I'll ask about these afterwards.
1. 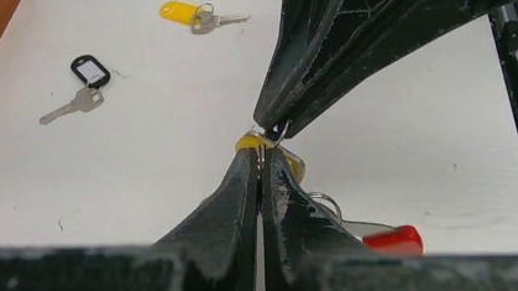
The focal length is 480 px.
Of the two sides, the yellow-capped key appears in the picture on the left.
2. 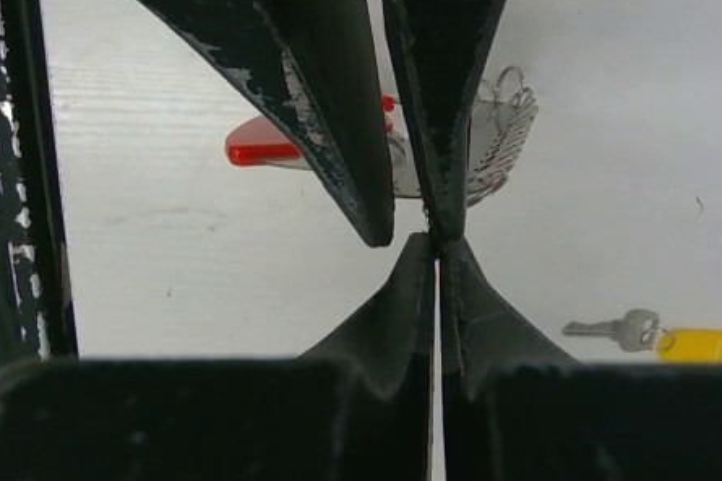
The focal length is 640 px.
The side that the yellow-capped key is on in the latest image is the right.
